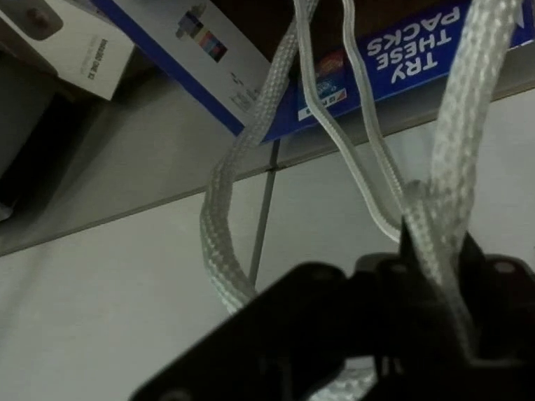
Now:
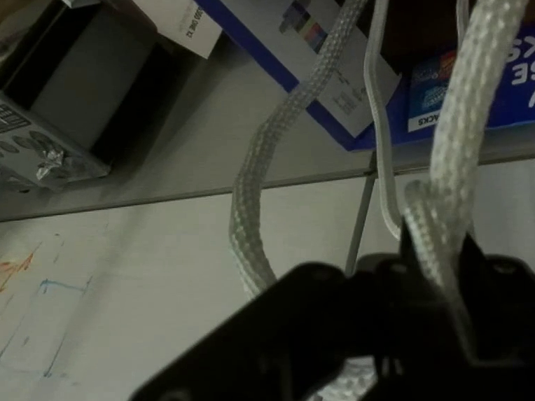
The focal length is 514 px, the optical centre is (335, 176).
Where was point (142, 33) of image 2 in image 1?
[42, 82]
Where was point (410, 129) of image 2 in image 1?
[299, 119]
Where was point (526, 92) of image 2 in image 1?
[389, 73]
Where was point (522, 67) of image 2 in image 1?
[384, 56]
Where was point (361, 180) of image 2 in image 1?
[263, 178]
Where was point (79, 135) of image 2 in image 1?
out of view
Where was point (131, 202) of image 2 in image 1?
[37, 242]
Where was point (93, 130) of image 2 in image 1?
out of view
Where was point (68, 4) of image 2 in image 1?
out of view
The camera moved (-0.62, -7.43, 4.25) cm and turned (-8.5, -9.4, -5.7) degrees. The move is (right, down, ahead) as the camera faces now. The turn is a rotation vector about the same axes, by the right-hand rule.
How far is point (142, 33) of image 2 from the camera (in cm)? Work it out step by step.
Match in image 1: (42, 82)
Lens distortion: small
Without the rotation = (42, 82) rotated by (8.5, 9.4, 5.7) degrees = (149, -13)
Shift in y = -13 - 33 = -46 px
Pixels from centre = -13 - 176 = -189 px
Depth = (focal length * move down - pixels from centre * move ahead) / shift = (514 * (-7.43) - (-189) * 4.25) / (-46) = (-3819.02 - (-803.25)) / (-46) = -3015.77 / (-46) = 65.6 cm
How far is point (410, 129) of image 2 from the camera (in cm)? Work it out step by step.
Match in image 1: (299, 119)
Lens distortion: small
Without the rotation = (299, 119) rotated by (8.5, 9.4, 5.7) degrees = (394, 40)
Shift in y = 40 - 129 = -89 px
Pixels from centre = 40 - 176 = -136 px
Depth = (focal length * move down - pixels from centre * move ahead) / shift = (514 * (-7.43) - (-136) * 4.25) / (-89) = (-3819.02 - (-578)) / (-89) = -3241.02 / (-89) = 36.4 cm
